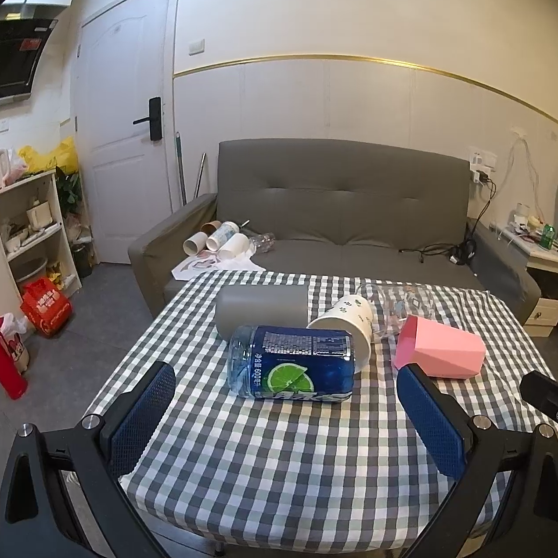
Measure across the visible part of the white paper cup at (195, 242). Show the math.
Actual span ≈ 11.5 cm
Endpoints: (184, 252), (206, 235)
Span in the image = √((206 − 184)² + (252 − 235)²) = 28 px
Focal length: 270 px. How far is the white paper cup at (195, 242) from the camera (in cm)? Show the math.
Distance = focal length × actual span ÷ span in the image = 270 × 11.5 ÷ 28 = 110.9 cm
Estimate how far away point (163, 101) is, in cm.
110.2
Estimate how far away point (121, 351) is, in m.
1.020
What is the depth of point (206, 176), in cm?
129.1
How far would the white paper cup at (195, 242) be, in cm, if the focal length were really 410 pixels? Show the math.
Distance = focal length × actual span ÷ span in the image = 410 × 11.5 ÷ 28 = 168.4 cm
